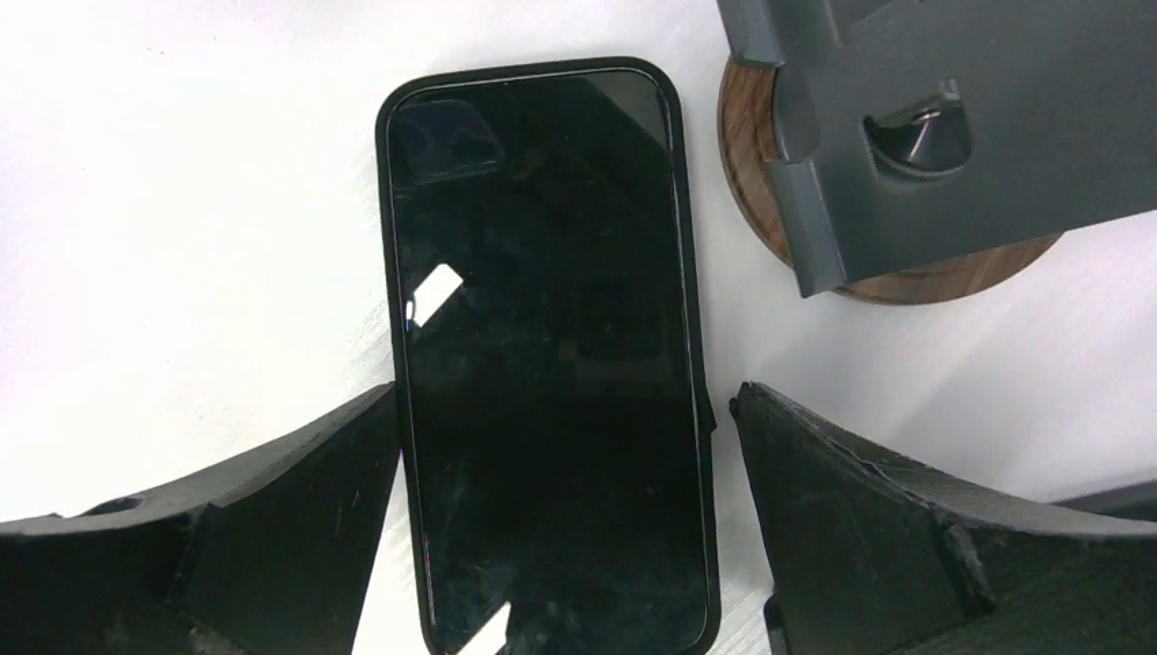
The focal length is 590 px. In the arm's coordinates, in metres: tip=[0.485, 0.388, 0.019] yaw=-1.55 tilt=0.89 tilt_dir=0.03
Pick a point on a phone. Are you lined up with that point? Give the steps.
Phone: pixel (555, 426)
Going straight down, the gripper lands at: (569, 395)
Gap right in the picture ≈ -0.003 m
Gap up in the picture ≈ -0.008 m
Picture right, in the arm's axes = (cos(yaw), sin(yaw)) = (cos(-1.55), sin(-1.55)) = (0.021, -1.000)
Picture up, in the arm's axes = (-sin(yaw), cos(yaw)) = (1.000, 0.021)
Move = gap right × picture right + gap up × picture up = -0.003 × (0.021, -1.000) + (-0.008) × (1.000, 0.021) = (-0.008, 0.003) m
Goal = tip + move = (0.485, 0.388) + (-0.008, 0.003) = (0.477, 0.391) m
Length of the move = √((-0.008)² + 0.003²) = 0.009 m
Lined up (within 0.02 m)? 0.009 < 0.02, so yes
